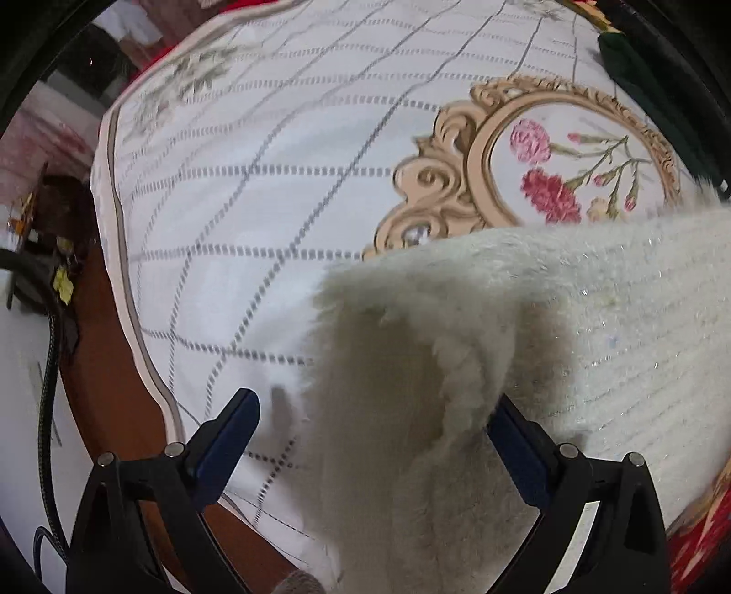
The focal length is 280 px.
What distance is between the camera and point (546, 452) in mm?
60

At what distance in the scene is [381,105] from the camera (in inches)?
4.62

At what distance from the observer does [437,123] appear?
0.377 feet

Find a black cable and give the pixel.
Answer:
(47,389)

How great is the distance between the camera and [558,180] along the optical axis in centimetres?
10.8

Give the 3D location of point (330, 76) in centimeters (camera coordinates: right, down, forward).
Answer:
(-2.2, -13.7, 12.3)

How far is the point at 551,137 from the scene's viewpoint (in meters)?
0.113

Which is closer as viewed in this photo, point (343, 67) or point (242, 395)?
point (242, 395)

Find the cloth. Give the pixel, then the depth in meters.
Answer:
(273, 182), 0.109 meters

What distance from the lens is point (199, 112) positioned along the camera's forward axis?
0.410 feet

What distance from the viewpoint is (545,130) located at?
0.114 m

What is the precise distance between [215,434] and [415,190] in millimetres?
116

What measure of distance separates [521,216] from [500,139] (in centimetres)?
4.7

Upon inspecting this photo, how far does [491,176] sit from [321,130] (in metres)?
0.083

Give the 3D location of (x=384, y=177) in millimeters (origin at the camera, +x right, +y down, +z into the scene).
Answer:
(7, -54, 108)

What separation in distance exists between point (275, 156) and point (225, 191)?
2.8 cm

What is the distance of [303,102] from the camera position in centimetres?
11.9

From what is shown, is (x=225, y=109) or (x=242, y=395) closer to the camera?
(x=242, y=395)
